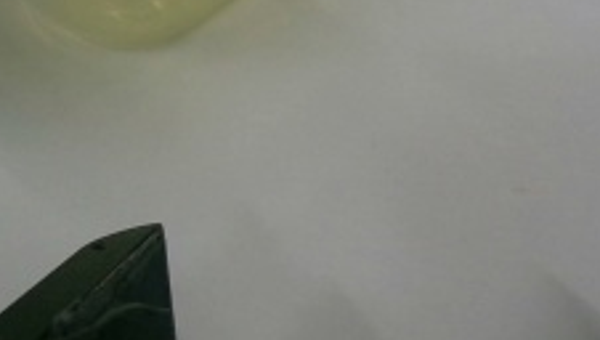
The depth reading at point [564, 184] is 13.0 cm.
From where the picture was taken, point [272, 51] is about 16.9 cm away.
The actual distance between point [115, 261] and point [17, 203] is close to 8.8 cm.
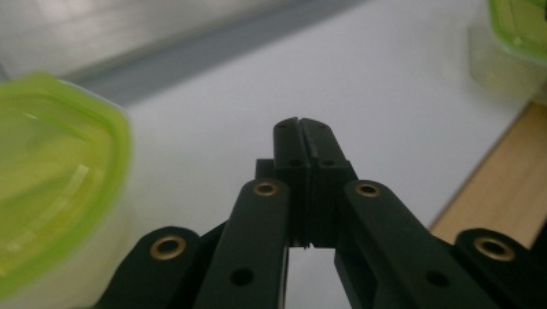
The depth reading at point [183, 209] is 18.5 cm.
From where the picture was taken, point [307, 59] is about 28.5 cm away.
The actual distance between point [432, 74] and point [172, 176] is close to 26.4 cm.
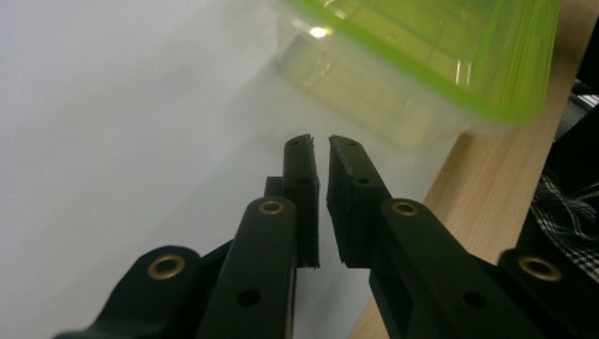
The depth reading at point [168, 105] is 13.0 cm.
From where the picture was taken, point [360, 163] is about 9.4 cm away.
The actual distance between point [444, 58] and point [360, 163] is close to 14.1 cm.
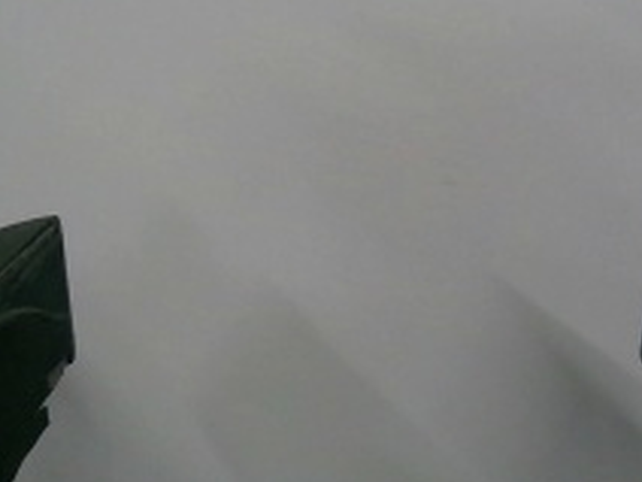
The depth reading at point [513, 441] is 11.6 cm.
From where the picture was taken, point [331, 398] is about 12.2 cm away.
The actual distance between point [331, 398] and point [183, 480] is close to 3.0 cm.
